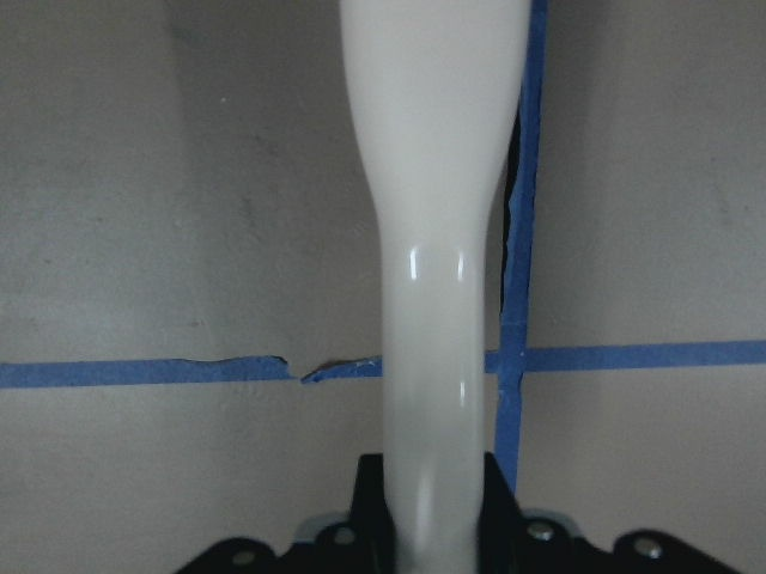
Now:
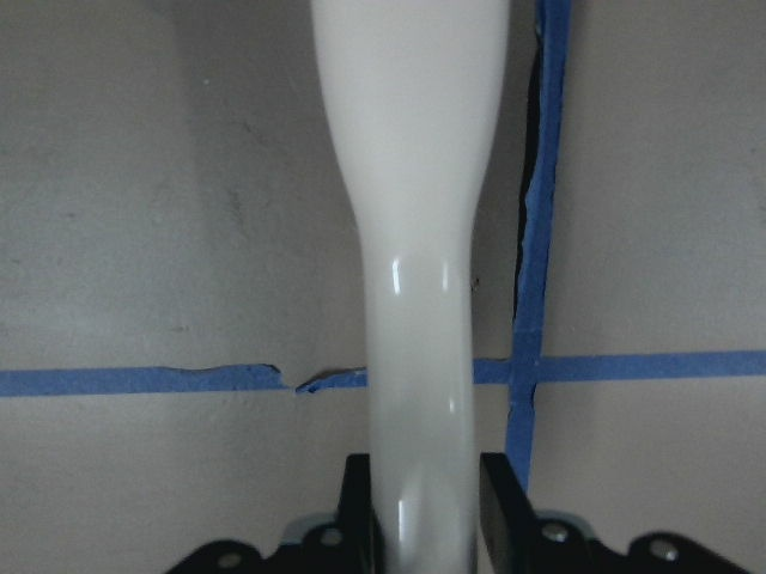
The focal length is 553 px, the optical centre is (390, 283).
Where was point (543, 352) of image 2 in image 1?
[529, 343]
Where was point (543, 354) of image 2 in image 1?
[529, 346]
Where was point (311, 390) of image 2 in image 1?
[316, 380]
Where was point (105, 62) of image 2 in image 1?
[133, 83]
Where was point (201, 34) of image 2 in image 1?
[219, 57]
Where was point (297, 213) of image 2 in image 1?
[303, 217]
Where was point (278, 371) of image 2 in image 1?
[285, 362]
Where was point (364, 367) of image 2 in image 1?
[364, 359]
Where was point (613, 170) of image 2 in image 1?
[587, 177]
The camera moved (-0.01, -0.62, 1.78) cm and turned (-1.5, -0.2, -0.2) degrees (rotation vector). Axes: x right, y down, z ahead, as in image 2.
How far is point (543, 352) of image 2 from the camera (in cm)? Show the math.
Match in image 1: (529, 343)
Lens distortion: small
Without the rotation = (529, 343) rotated by (1.5, 0.2, 0.2) degrees = (531, 329)
Parallax in y = 329 - 352 = -23 px
Pixels from centre = 329 - 283 = 46 px
Depth = (focal length * move down - pixels from centre * move ahead) / parallax = (553 * (-0.62) - 46 * 1.78) / (-23) = (-342.86 - 81.88) / (-23) = -424.74 / (-23) = 18.5 cm
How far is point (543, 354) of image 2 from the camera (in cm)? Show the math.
Match in image 1: (529, 346)
Lens distortion: small
Without the rotation = (529, 346) rotated by (1.5, 0.2, 0.2) degrees = (530, 332)
Parallax in y = 332 - 354 = -22 px
Pixels from centre = 332 - 283 = 49 px
Depth = (focal length * move down - pixels from centre * move ahead) / parallax = (553 * (-0.62) - 49 * 1.78) / (-22) = (-342.86 - 87.22) / (-22) = -430.08 / (-22) = 19.5 cm
